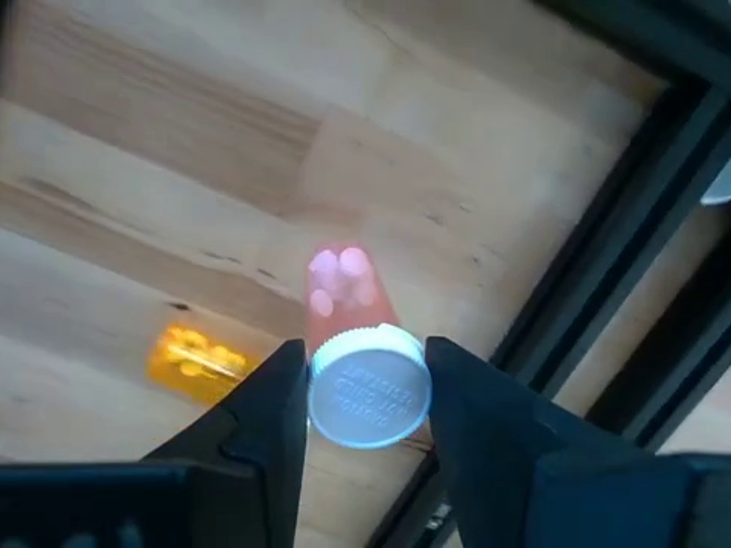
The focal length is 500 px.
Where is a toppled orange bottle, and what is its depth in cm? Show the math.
Position in the image: (194, 364)
Endpoints: (186, 393), (212, 341)
Size in the image = sqrt((212 - 186)**2 + (393 - 341)**2) = 58 px
Actual size ~ 2.3 cm
Depth = focal length * actual size / size in the image = 500 * 2.3 / 58 = 19.8 cm
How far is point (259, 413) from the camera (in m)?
0.07
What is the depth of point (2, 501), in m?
0.04
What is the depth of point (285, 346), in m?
0.10
